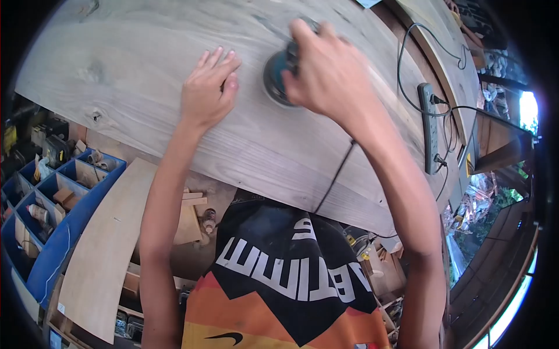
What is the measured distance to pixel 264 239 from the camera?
13.21 inches

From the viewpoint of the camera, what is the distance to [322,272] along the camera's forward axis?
23.8cm

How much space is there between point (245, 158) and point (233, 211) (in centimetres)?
19.9

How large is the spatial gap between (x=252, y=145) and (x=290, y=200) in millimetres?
158

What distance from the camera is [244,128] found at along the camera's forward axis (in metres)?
0.323

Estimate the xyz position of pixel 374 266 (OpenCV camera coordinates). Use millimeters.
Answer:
(1319, 1070, 1856)

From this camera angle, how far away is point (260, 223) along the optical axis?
37.7 cm

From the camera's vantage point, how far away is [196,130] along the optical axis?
0.259 meters

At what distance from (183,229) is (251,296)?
1167 mm

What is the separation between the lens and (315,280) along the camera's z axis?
0.754ft

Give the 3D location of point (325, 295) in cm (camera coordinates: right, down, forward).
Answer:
(7.2, 15.2, 20.2)

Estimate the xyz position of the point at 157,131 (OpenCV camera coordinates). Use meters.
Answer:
(-0.210, -0.095, 0.271)

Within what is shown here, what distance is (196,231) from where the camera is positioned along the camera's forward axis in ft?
3.928

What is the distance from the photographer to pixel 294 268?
0.870 feet

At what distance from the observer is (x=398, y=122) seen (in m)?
0.382

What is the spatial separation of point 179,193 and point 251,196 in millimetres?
272
